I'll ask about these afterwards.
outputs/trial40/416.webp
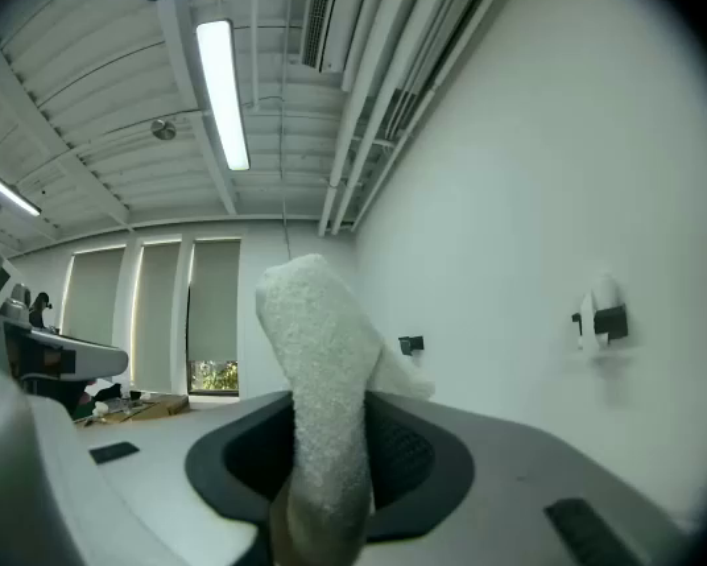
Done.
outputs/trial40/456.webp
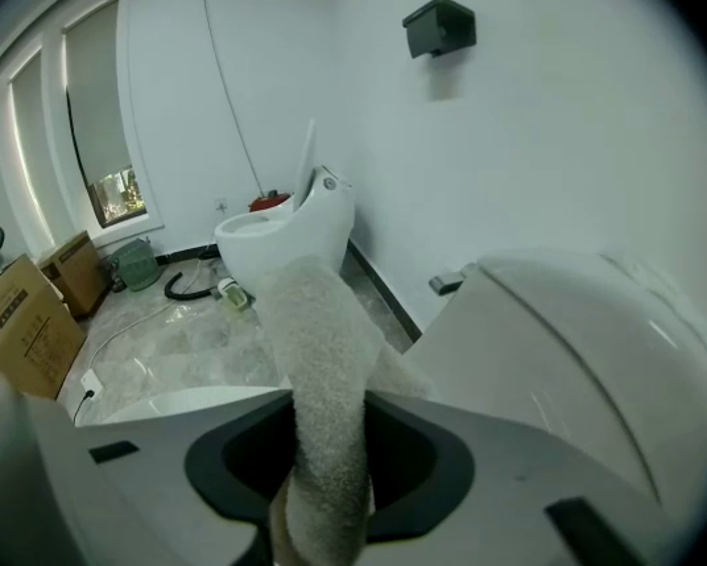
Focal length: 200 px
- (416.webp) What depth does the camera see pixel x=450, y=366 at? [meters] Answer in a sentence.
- It's 1.13 metres away.
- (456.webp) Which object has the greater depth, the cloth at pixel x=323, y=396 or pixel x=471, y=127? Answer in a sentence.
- The farther one is pixel x=471, y=127.
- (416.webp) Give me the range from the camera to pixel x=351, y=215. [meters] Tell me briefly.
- Around 2.69 metres.
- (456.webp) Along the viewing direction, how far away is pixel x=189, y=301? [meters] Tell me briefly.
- Approximately 0.96 metres.
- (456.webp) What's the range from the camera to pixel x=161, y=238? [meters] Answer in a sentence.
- I'd say 1.19 metres.
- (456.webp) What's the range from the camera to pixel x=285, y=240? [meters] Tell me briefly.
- 0.75 metres, roughly.
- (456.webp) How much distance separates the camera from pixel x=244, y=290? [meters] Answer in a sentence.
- The depth is 0.95 metres.
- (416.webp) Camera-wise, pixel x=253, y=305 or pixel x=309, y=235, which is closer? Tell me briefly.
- Closer: pixel x=253, y=305
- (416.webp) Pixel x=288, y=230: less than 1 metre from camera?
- No.
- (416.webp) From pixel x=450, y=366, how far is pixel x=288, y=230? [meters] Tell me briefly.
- Straight line: 2.45 metres.
